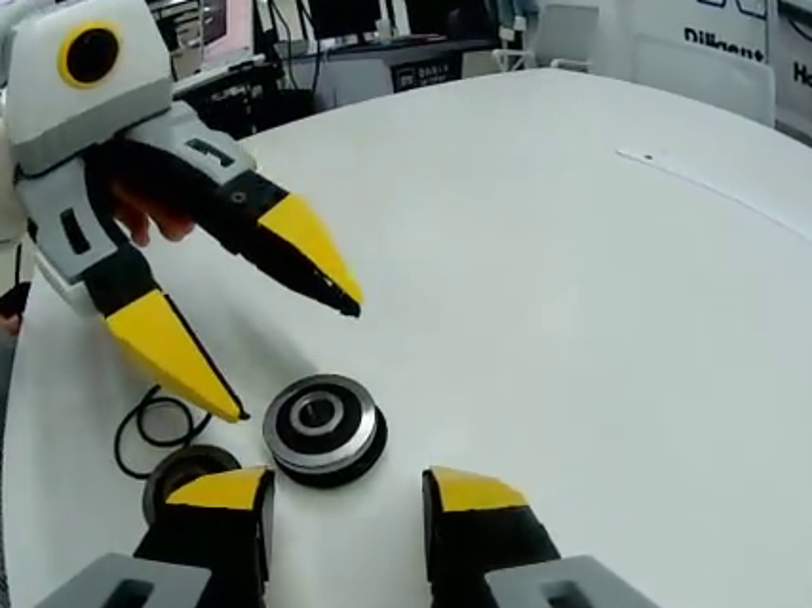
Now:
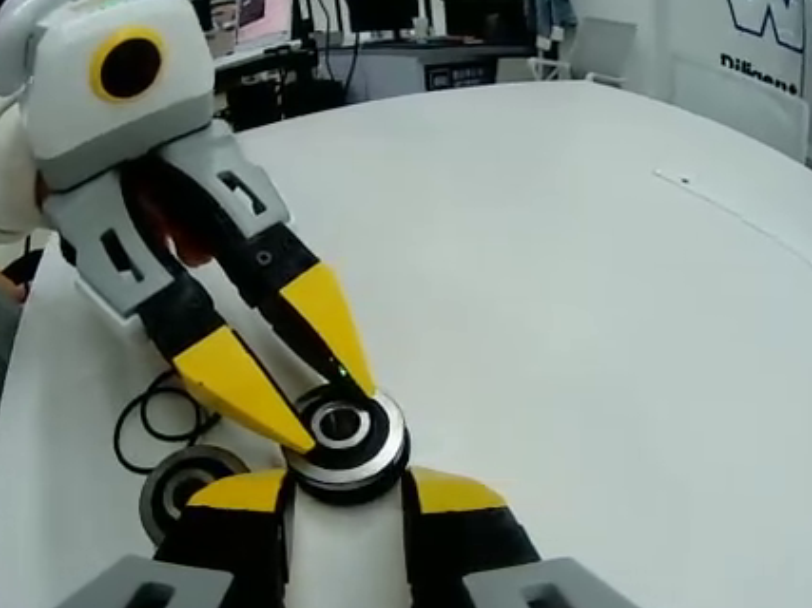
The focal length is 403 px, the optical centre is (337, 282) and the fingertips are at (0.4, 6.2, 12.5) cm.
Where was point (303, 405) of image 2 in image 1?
[284, 398]
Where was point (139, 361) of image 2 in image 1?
[133, 377]
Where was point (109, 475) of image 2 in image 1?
[109, 483]
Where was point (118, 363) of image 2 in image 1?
[114, 380]
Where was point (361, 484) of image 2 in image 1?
[337, 467]
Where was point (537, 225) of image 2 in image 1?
[501, 214]
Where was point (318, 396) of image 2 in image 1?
[298, 388]
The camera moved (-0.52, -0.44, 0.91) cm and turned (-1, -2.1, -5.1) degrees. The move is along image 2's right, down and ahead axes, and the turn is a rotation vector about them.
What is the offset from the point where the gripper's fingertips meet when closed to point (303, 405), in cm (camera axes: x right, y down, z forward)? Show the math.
Same point in image 1: (284, 398)
Lens distortion: small
Corrected for the turn = (284, 398) rotated by (1, 2.1, 5.1) degrees = (289, 385)
Disparity in y = 385 - 405 = -20 px
Pixels from centre = 385 - 282 = 103 px
Depth = (focal length · move down - pixels from centre · move ahead) / disparity = (403 · (-0.44) - 103 · 0.91) / (-20) = (-177.32 - 93.73) / (-20) = -271.05 / (-20) = 13.6 cm
Right of the camera ≈ -1.2 cm
Down from the camera ≈ 4.3 cm
From the fingertips = (right, down, depth) - fingertips = (-1.2, 4.3, 13.6) - (0.4, 6.2, 12.5) = (-1.6, -1.9, 1.1) cm
Between the fingers? no
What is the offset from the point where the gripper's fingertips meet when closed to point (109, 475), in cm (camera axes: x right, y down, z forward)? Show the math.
Same point in image 1: (109, 483)
Lens distortion: too large to triangulate
Estimated depth ≈ 13.1 cm
Right of the camera ≈ -9.3 cm
Down from the camera ≈ 7.9 cm
From the fingertips = (right, down, depth) - fingertips = (-9.3, 7.9, 13.1) - (0.4, 6.2, 12.5) = (-9.7, 1.7, 0.6) cm
Between the fingers? no
